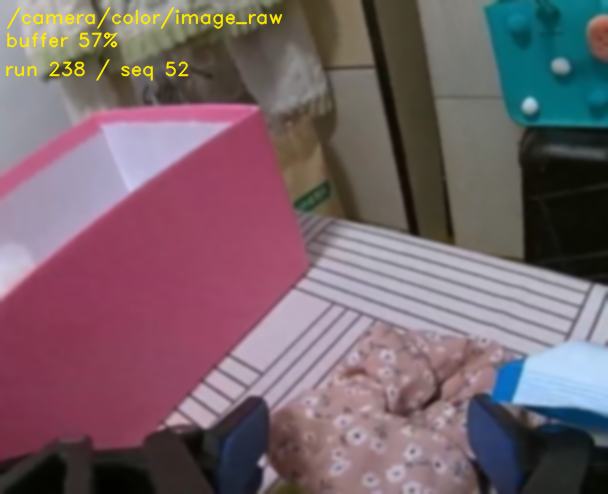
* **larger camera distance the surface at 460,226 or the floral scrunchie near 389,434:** the surface at 460,226
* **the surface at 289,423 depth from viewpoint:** 163 mm
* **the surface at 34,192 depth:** 365 mm
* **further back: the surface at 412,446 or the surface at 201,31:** the surface at 201,31
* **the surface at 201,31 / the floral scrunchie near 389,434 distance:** 892 mm
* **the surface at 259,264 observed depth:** 289 mm
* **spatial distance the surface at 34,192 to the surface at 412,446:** 349 mm
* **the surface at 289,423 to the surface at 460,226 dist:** 1004 mm
